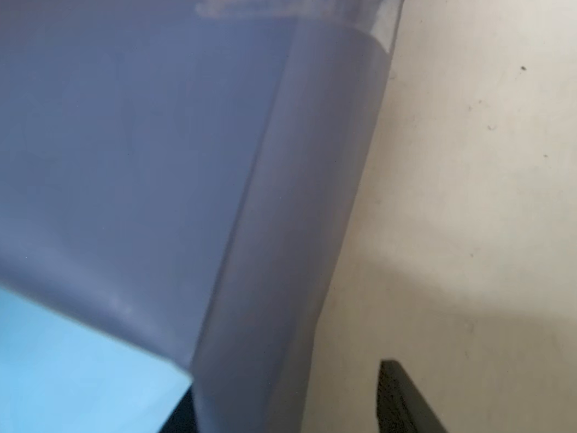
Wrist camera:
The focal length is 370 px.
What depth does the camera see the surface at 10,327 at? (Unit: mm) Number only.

121

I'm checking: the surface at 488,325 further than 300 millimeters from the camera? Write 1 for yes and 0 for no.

0

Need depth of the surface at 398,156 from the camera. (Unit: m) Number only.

0.130

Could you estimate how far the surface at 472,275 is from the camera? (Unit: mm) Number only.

121

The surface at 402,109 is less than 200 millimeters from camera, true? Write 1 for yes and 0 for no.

1

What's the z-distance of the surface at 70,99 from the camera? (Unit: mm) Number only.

67

